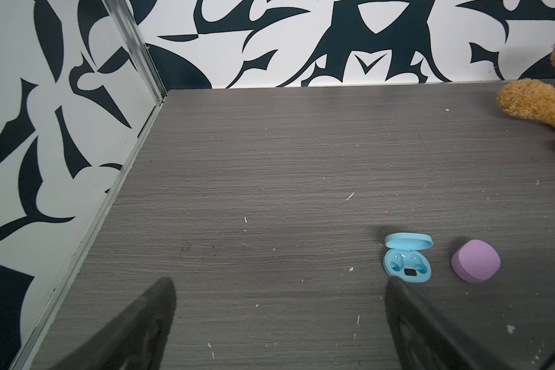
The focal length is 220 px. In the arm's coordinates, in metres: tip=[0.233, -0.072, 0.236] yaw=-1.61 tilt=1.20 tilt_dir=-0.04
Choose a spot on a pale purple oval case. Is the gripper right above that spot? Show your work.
Pale purple oval case: pixel (475, 261)
Spot straight below the gripper: (278, 344)
Offset right in the picture ≈ 0.266 m
Offset up in the picture ≈ 0.078 m
Picture right, in the arm's axes = (cos(yaw), sin(yaw)) = (cos(-1.61), sin(-1.61)) = (-0.039, -0.999)
Picture up, in the arm's axes = (-sin(yaw), cos(yaw)) = (0.999, -0.039)
Move = offset right · picture right + offset up · picture up = 0.266 · (-0.039, -0.999) + 0.078 · (0.999, -0.039) = (0.068, -0.269) m
Target = tip + move = (0.233, -0.072) + (0.068, -0.269) = (0.301, -0.341) m
Length of the move = √(0.068² + (-0.269)²) = 0.277 m
Lined up (within 0.02 m)? 0.277 ≥ 0.02, so no
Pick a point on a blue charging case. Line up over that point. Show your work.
Blue charging case: pixel (406, 263)
Spot straight below the gripper: (278, 344)
Offset right in the picture ≈ 0.177 m
Offset up in the picture ≈ 0.080 m
Picture right, in the arm's axes = (cos(yaw), sin(yaw)) = (cos(-1.61), sin(-1.61)) = (-0.039, -0.999)
Picture up, in the arm's axes = (-sin(yaw), cos(yaw)) = (0.999, -0.039)
Move = offset right · picture right + offset up · picture up = 0.177 · (-0.039, -0.999) + 0.080 · (0.999, -0.039) = (0.073, -0.180) m
Target = tip + move = (0.233, -0.072) + (0.073, -0.180) = (0.306, -0.252) m
Length of the move = √(0.073² + (-0.180)²) = 0.194 m
Lined up to begin with (within 0.02 m)? 0.194 ≥ 0.02, so no
